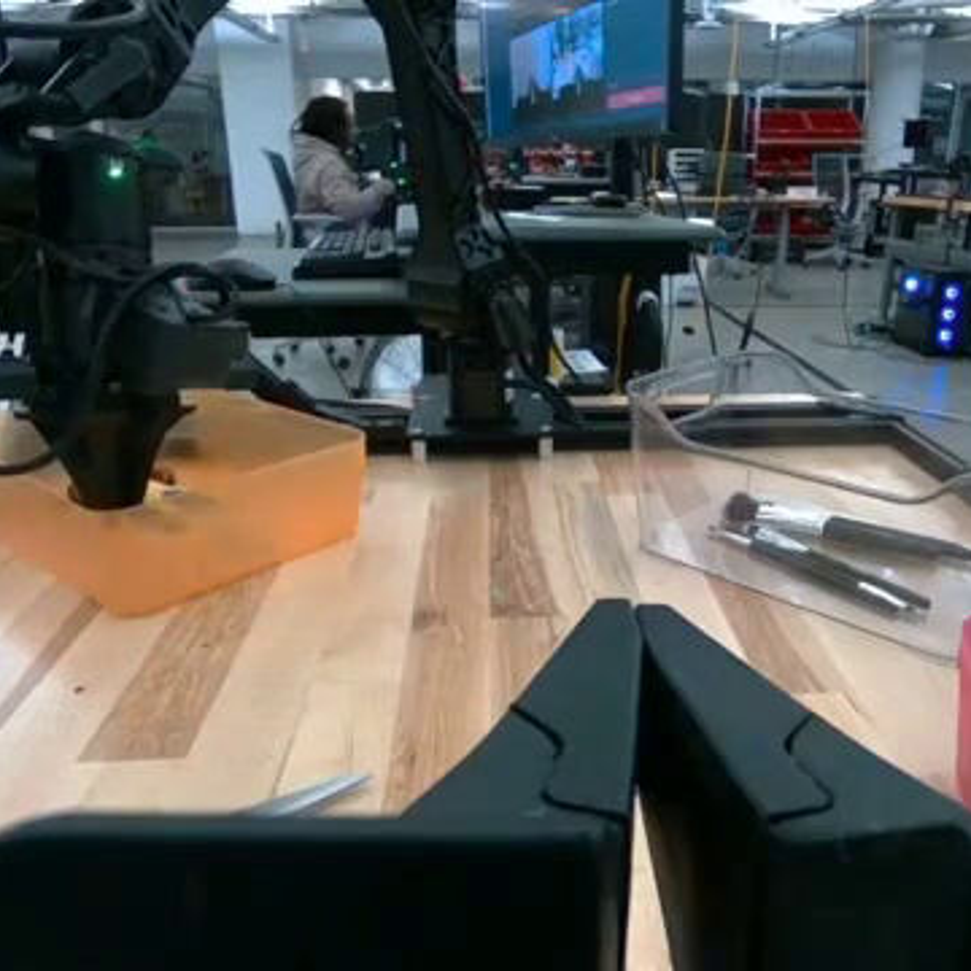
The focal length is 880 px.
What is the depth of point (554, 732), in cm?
7.1
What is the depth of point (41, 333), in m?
0.46
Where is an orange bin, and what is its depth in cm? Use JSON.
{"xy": [149, 567], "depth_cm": 47.8}
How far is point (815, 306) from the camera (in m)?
4.62
